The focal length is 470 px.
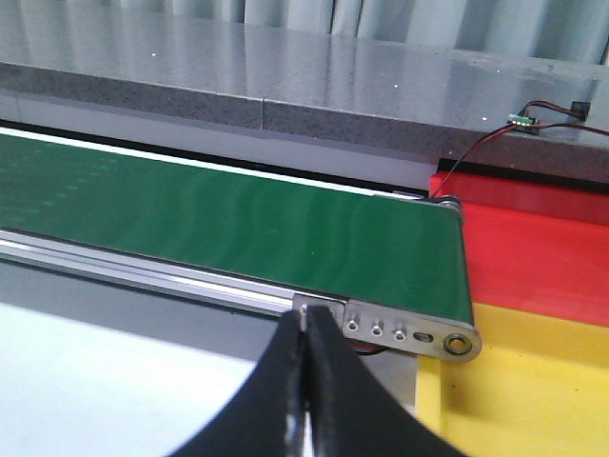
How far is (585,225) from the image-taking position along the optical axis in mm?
545

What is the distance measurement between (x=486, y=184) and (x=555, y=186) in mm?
74

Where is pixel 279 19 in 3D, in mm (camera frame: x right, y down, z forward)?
(-54, -482, 1148)

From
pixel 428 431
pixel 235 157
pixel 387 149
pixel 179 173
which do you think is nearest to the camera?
pixel 428 431

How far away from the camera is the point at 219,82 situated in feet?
2.05

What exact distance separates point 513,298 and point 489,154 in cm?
18.7

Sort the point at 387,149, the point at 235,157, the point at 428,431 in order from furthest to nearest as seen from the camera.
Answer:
the point at 235,157
the point at 387,149
the point at 428,431

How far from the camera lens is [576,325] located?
34.6 cm

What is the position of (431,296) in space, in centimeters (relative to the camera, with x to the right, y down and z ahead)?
(8.3, 5.0, 29.9)

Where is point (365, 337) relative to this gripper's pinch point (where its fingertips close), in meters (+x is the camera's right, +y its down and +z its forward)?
(0.037, 0.042, 0.174)

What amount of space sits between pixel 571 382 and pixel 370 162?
332 mm

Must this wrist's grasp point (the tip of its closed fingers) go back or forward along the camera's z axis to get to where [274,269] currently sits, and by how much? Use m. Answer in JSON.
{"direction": "forward", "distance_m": 0.194}

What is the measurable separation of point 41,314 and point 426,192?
0.44 metres

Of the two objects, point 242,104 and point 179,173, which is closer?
point 179,173

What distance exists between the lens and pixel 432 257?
34.0 cm

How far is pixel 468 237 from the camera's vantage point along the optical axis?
1.642 ft

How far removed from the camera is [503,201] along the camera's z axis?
56.2cm

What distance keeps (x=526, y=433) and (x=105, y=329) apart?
29.6 cm

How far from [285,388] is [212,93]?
54.5 cm

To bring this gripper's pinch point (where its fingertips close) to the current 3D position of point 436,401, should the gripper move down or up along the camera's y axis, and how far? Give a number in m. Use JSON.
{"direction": "down", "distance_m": 0.076}

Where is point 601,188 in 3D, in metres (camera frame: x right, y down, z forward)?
(0.339, -0.032, 0.534)

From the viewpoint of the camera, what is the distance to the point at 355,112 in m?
0.55

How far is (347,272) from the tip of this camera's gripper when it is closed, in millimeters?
201

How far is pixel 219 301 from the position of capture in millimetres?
316

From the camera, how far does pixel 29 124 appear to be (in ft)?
2.25

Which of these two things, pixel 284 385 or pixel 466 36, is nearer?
pixel 284 385
